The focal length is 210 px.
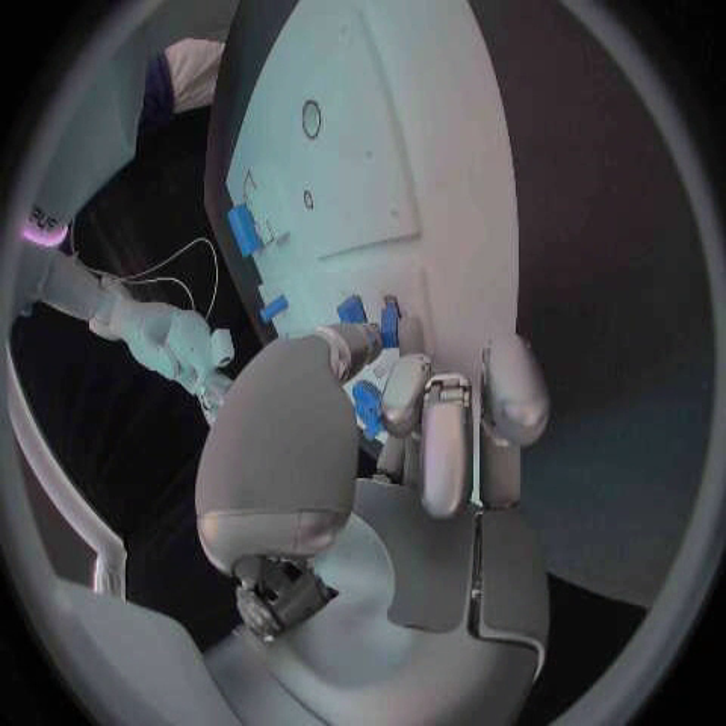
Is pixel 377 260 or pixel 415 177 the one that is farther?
pixel 377 260

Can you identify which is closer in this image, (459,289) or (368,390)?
(459,289)

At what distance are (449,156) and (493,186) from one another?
23 millimetres

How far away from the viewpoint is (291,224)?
0.175m

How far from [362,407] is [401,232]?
0.551 ft

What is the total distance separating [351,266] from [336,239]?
0.84 inches

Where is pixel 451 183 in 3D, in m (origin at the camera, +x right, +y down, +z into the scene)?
(0.041, -0.069, 0.079)

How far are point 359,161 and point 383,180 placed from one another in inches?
0.76

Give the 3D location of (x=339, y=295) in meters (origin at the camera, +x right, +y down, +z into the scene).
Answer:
(-0.023, -0.048, 0.179)

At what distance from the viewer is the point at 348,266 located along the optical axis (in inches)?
6.21

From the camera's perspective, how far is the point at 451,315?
11.7 centimetres

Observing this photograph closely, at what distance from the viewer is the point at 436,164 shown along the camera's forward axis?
7.8 centimetres

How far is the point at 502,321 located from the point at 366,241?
0.091 meters

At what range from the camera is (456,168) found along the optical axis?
0.074 metres

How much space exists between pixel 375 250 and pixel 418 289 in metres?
0.039

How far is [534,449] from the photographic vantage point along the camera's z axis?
11.5cm

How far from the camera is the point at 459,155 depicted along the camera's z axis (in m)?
0.069

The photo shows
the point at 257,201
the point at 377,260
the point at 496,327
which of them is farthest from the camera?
the point at 257,201

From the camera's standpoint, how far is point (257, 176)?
0.540 ft

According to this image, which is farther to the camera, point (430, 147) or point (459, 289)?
point (459, 289)

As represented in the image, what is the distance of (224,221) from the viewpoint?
38.6 cm

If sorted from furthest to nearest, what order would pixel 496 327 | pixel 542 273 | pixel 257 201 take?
pixel 257 201 → pixel 496 327 → pixel 542 273

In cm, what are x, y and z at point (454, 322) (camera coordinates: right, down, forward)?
(5.4, -2.0, 11.8)
